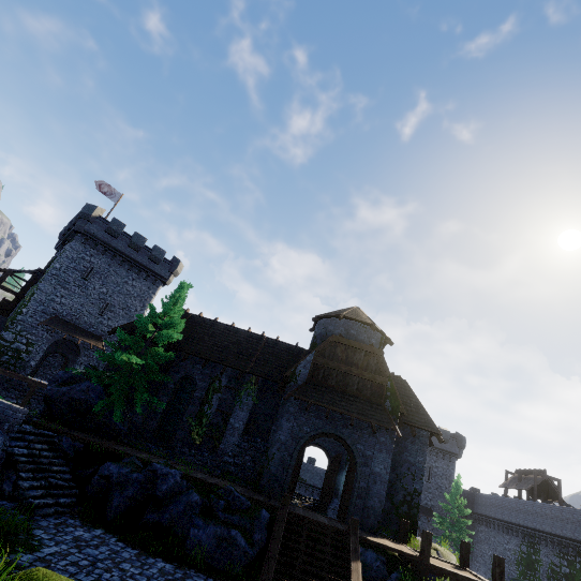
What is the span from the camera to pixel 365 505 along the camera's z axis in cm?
1674

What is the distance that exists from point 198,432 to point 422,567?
13.2m

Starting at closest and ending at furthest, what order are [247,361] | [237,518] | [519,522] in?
1. [237,518]
2. [247,361]
3. [519,522]

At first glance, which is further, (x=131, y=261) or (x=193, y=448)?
(x=131, y=261)

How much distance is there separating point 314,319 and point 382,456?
429 inches

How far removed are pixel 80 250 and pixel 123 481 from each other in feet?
96.1

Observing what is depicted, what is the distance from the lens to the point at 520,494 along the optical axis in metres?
40.5

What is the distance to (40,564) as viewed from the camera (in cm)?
862

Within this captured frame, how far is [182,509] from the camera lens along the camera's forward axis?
13.0 metres

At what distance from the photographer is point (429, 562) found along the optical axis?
13.6 m

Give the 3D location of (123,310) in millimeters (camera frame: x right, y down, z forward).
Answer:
(-17947, 2243, 38269)

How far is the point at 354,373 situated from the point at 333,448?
1207 centimetres

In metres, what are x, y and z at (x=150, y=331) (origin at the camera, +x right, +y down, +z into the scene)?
(-8.09, 2.45, 20.49)

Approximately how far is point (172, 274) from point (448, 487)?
47402 mm

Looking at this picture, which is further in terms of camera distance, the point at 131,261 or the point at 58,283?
the point at 131,261

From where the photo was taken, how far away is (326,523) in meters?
14.2

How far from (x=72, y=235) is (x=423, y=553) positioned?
39.7 metres

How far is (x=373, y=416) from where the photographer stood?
18051mm

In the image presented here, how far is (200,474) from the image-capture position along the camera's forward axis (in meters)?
17.0

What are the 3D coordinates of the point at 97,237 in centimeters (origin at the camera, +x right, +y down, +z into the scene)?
(-2006, -545, 3690)

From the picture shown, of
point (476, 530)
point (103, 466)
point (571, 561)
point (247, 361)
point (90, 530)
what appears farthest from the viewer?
point (476, 530)

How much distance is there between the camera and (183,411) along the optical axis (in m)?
21.6

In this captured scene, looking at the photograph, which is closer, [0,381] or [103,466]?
[103,466]
